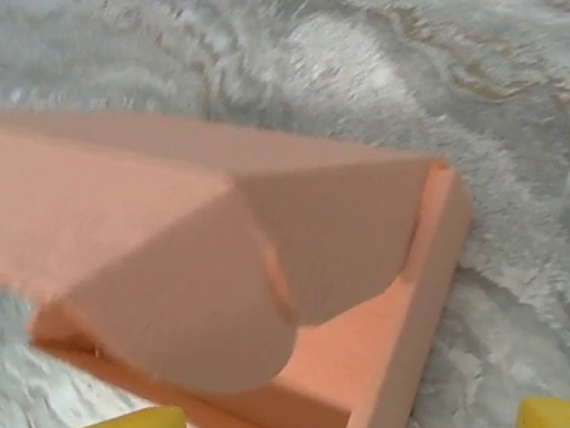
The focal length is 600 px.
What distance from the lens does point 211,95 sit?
0.320 meters

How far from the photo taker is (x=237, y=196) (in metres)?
0.107

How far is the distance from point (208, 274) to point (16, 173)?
0.048 metres

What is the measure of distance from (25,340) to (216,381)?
24.5cm

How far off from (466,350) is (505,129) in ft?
0.292

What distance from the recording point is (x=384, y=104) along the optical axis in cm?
26.3

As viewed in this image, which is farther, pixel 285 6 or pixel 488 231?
pixel 285 6

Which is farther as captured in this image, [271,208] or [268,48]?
[268,48]

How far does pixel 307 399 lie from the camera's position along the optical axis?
22.3 cm

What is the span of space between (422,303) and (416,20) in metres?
0.148

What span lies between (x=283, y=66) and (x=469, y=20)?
9.5 cm

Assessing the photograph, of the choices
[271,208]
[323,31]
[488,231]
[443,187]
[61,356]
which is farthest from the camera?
[323,31]

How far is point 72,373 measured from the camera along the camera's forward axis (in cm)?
28.7

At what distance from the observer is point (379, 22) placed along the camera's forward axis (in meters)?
0.285

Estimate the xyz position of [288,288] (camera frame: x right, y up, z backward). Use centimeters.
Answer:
(0.1, -1.4, -11.3)

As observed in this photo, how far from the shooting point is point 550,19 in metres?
0.239

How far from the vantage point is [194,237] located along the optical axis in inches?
3.92

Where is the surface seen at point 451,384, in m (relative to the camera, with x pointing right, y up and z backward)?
(0.057, -0.059, -0.201)

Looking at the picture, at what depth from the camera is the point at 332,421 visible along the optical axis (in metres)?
0.214

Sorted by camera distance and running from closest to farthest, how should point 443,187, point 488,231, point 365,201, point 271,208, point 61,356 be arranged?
point 271,208 < point 365,201 < point 443,187 < point 488,231 < point 61,356

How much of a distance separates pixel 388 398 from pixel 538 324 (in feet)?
0.193

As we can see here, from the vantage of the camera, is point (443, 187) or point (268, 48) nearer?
point (443, 187)

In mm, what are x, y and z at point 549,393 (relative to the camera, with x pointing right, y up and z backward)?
(85, -58, -185)
